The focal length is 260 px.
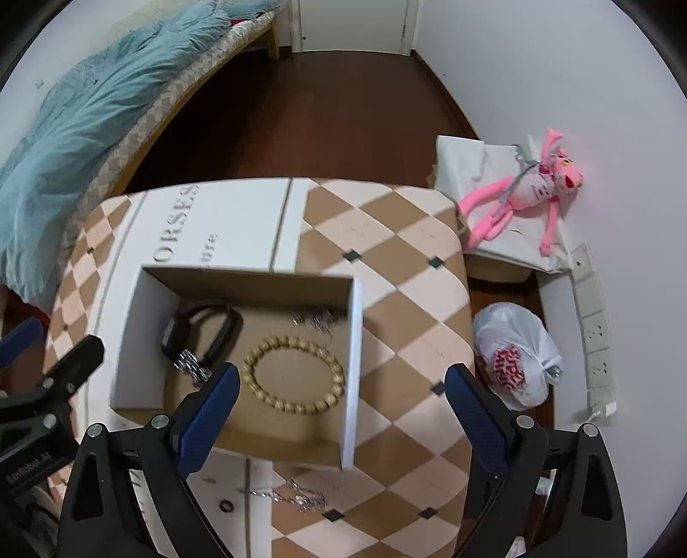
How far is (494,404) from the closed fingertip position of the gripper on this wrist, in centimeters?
7.5

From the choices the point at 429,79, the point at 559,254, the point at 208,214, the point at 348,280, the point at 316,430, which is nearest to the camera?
the point at 348,280

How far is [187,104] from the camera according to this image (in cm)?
114.4

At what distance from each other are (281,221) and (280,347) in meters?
0.13

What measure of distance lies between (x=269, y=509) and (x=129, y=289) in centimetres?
27.7

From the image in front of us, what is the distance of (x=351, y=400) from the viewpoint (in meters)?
0.14

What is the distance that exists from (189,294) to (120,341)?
8.3 cm

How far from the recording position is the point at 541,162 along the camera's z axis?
0.47 m

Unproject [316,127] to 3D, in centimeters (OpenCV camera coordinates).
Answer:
(-11.3, -72.4, 100.2)

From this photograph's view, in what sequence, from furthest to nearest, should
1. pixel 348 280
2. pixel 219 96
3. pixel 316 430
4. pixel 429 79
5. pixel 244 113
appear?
1. pixel 429 79
2. pixel 219 96
3. pixel 244 113
4. pixel 316 430
5. pixel 348 280

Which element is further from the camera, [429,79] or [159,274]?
[429,79]

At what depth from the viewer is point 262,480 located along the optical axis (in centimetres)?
17.8

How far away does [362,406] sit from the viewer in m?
0.20

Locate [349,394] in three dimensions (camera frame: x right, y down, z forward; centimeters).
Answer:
(0.4, 5.8, 14.2)

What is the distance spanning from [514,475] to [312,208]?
11.02 inches

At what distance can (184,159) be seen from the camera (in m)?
0.94

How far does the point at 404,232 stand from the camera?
0.874 feet

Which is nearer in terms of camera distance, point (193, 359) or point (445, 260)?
point (193, 359)

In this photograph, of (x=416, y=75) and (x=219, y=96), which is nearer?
(x=219, y=96)

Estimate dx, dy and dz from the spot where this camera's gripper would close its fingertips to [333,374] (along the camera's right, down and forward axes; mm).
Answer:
(-8, 31, 82)

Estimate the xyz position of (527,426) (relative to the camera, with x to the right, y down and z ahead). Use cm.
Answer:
(5.9, 4.3, 6.1)

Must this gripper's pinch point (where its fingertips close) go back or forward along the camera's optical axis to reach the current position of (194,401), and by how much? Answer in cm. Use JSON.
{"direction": "back", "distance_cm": 5.3}

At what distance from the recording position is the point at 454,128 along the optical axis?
105.8 cm

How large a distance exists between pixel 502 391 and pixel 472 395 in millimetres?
593

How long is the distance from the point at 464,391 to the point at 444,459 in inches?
5.88

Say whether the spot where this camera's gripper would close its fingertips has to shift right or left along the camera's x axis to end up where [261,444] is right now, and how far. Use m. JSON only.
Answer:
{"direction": "left", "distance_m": 0.059}

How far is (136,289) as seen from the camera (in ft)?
0.54
